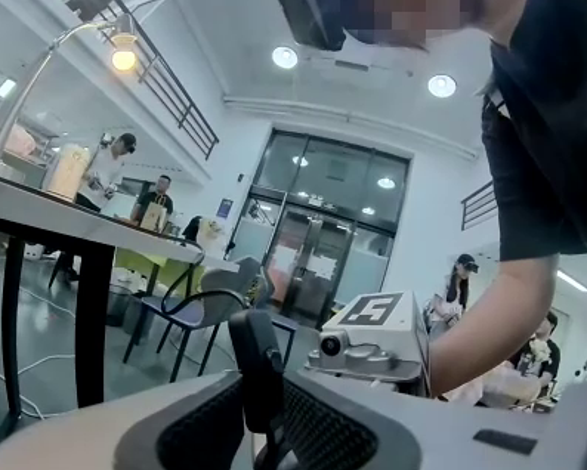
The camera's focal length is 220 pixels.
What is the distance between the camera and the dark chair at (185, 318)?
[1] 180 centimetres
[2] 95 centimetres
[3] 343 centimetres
2
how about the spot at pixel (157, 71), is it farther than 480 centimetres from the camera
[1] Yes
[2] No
2
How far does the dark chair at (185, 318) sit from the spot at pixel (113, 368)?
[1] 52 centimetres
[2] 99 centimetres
1
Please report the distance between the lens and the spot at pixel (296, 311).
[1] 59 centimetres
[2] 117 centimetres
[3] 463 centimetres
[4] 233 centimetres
3
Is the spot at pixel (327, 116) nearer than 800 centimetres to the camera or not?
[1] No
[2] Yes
2
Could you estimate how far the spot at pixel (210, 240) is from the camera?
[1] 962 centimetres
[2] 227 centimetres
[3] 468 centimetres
3
